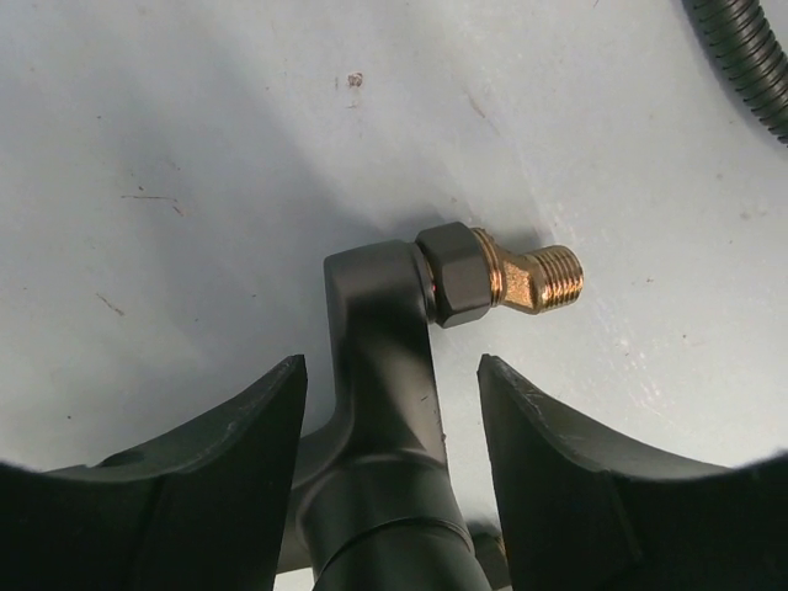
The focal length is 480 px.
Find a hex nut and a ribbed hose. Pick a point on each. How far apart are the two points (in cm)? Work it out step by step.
Hex nut: pixel (452, 251), depth: about 13.6 cm
Ribbed hose: pixel (734, 30), depth: about 13.9 cm
Gap in the image plane: about 10.5 cm
Depth gap = 13.9 - 13.6 = 0.3 cm
Straight-line distance = sqrt(gap in the image plane^2 + depth gap^2) = sqrt(10.5^2 + 0.3^2) = 10.5 cm
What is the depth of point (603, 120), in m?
0.15
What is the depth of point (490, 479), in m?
0.21
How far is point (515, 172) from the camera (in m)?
0.15
